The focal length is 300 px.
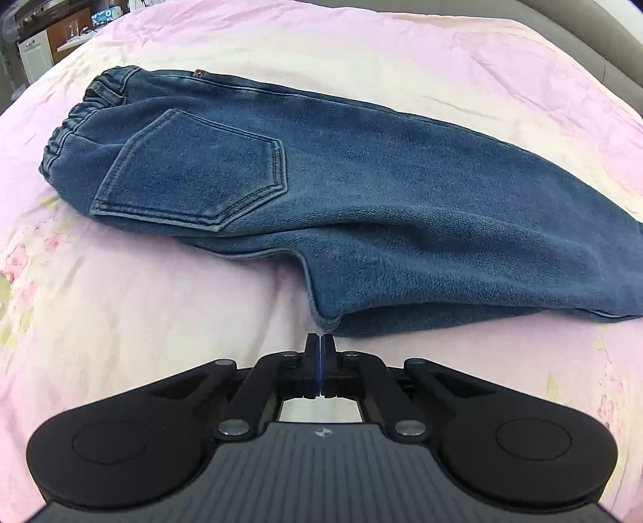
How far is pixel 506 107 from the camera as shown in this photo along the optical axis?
15.76 inches

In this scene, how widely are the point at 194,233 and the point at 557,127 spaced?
66.1 centimetres

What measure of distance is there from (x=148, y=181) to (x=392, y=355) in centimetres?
20.2

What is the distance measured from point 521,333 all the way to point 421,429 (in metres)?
0.191

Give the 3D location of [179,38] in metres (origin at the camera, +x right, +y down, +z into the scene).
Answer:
(-0.286, -0.460, 0.406)

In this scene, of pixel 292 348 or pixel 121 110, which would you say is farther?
pixel 121 110

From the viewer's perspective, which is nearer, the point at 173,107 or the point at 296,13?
the point at 173,107

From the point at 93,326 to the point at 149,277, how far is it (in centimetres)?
5.4

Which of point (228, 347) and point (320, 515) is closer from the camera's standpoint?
point (320, 515)

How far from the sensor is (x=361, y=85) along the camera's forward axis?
34.2 centimetres

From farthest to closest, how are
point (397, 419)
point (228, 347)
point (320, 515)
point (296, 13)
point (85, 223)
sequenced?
point (296, 13) → point (85, 223) → point (228, 347) → point (397, 419) → point (320, 515)

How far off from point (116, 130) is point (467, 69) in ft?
2.024

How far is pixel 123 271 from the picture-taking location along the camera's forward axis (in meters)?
0.175

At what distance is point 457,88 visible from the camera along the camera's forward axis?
1.289ft

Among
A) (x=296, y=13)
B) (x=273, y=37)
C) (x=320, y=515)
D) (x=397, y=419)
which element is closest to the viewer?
(x=320, y=515)

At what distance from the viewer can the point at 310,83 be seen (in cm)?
32.7

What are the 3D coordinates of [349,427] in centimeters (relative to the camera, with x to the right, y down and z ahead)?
(0.6, 3.6, 6.1)

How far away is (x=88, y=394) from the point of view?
133 mm

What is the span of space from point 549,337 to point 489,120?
1.084ft

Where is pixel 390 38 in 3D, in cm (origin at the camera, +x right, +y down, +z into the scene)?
(14.0, -47.7, 46.7)

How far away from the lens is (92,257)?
0.176 m

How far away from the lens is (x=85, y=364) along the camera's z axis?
140mm

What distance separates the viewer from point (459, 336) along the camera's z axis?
0.610ft
